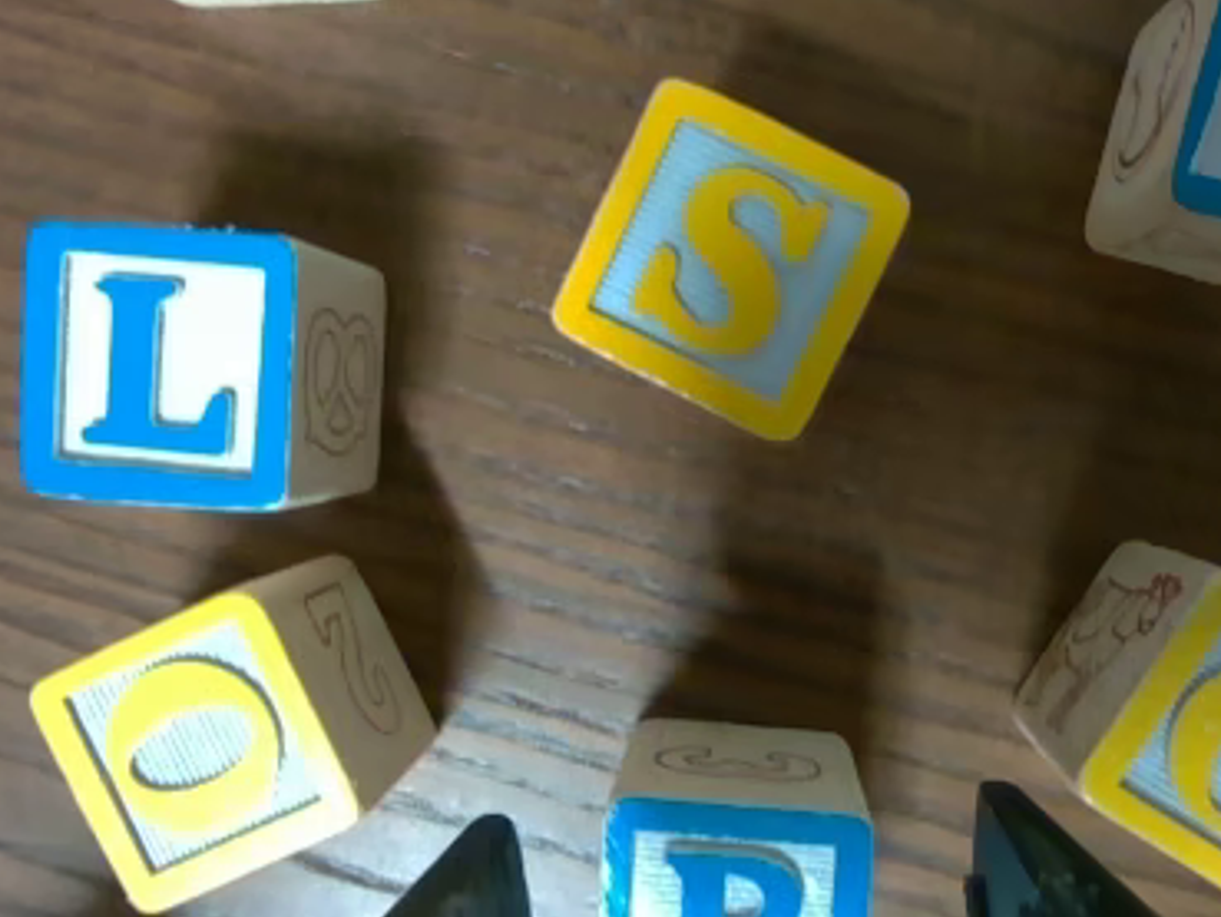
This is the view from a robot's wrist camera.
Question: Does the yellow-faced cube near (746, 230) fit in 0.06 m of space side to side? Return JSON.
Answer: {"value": true}

